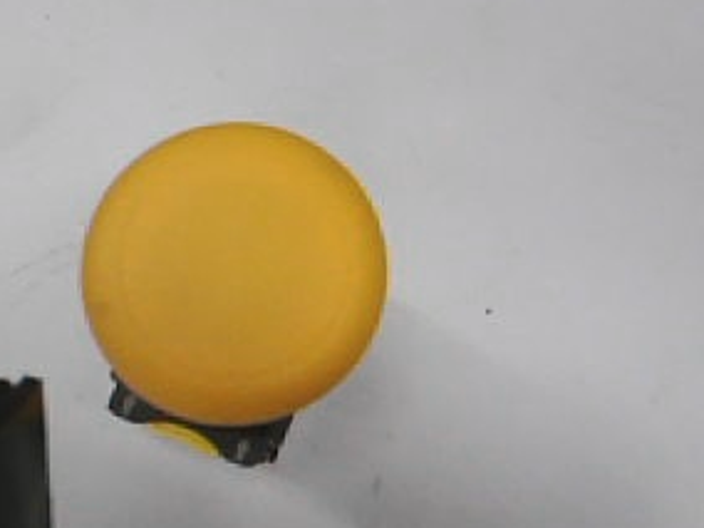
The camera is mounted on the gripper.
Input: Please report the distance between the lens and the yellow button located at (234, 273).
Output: 15.3 cm
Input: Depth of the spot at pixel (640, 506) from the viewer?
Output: 22.8 cm
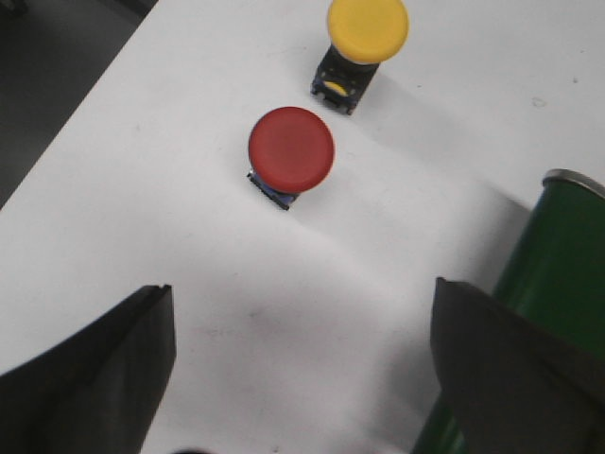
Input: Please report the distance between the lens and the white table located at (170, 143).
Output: 27.5 cm
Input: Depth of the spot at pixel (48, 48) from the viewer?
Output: 106.1 cm
